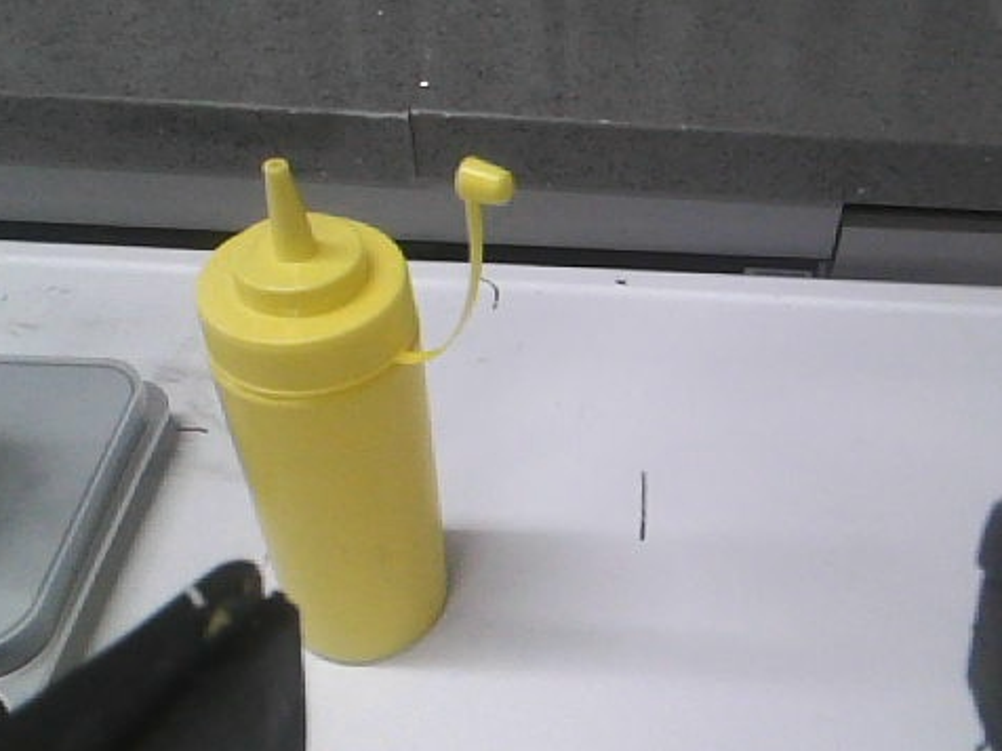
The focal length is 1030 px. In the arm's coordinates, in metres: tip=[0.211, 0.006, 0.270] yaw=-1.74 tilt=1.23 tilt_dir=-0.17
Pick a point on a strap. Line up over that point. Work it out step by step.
Strap: pixel (483, 181)
Spot straight below the gripper: below the picture
Offset right in the picture ≈ -0.033 m
Offset up in the picture ≈ 0.147 m
Picture right, in the arm's axes = (cos(yaw), sin(yaw)) = (cos(-1.74), sin(-1.74)) = (-0.168, -0.986)
Picture up, in the arm's axes = (-sin(yaw), cos(yaw)) = (0.986, -0.168)
Move = offset right × picture right + offset up × picture up = -0.033 × (-0.168, -0.986) + 0.147 × (0.986, -0.168) = (0.150, 0.008) m
Target = tip + move = (0.211, 0.006) + (0.150, 0.008) = (0.361, 0.014) m
Distance to move = √(0.150² + 0.008²) = 0.150 m
Lined up before the move (within 0.02 m)? 0.150 ≥ 0.02, so no
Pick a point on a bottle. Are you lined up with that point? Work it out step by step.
Bottle: pixel (331, 421)
Spot straight below the gripper: below the picture
Offset right in the picture ≈ -0.085 m
Offset up in the picture ≈ 0.150 m
Picture right, in the arm's axes = (cos(yaw), sin(yaw)) = (cos(-1.74), sin(-1.74)) = (-0.168, -0.986)
Picture up, in the arm's axes = (-sin(yaw), cos(yaw)) = (0.986, -0.168)
Move = offset right × picture right + offset up × picture up = -0.085 × (-0.168, -0.986) + 0.150 × (0.986, -0.168) = (0.162, 0.059) m
Target = tip + move = (0.211, 0.006) + (0.162, 0.059) = (0.373, 0.065) m
Distance to move = √(0.162² + 0.059²) = 0.172 m
Lined up (within 0.02 m)? 0.172 ≥ 0.02, so no
